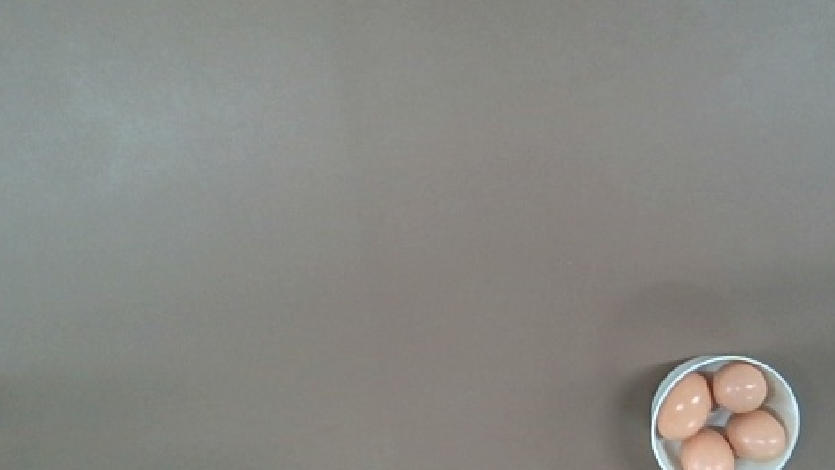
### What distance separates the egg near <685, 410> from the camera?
approximately 53.9 centimetres

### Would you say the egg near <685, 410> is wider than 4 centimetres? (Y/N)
Y

